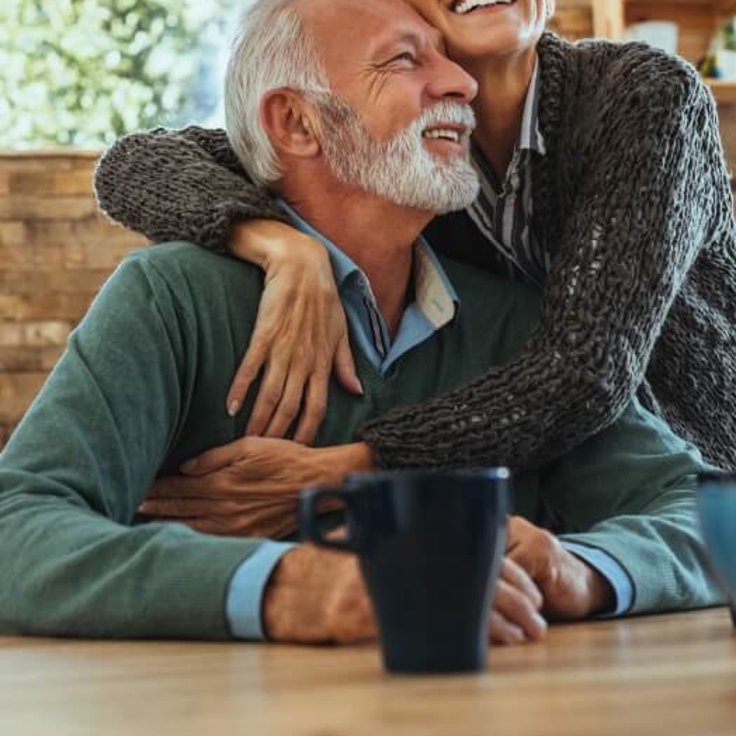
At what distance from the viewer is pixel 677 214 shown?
1467 millimetres

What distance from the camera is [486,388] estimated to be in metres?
1.37

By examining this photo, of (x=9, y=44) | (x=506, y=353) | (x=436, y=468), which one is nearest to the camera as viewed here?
(x=436, y=468)

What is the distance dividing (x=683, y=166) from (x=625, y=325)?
21cm

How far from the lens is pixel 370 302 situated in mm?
1528

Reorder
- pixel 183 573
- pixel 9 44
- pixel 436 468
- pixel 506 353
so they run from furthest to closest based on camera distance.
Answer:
pixel 9 44, pixel 506 353, pixel 436 468, pixel 183 573

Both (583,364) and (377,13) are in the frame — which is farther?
(377,13)

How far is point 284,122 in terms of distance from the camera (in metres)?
1.62

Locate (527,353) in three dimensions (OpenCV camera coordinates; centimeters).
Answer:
(16, -1, 140)

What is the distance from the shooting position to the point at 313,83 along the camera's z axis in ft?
5.28

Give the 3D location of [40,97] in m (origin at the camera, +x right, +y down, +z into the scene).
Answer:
(-0.86, -0.71, 3.67)

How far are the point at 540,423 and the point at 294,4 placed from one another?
0.59 metres

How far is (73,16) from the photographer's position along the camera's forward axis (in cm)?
370

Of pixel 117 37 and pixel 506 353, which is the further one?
pixel 117 37

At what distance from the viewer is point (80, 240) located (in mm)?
3550

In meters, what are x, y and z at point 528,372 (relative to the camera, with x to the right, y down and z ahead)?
(0.16, 0.00, 1.37)

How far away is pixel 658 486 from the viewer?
1.44 meters

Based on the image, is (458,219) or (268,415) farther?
(458,219)

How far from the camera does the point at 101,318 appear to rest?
53.7 inches

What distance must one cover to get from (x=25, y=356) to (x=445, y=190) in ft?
7.16

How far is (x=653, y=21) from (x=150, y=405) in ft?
9.38

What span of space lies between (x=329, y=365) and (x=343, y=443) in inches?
3.3

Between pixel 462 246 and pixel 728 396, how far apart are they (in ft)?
1.20
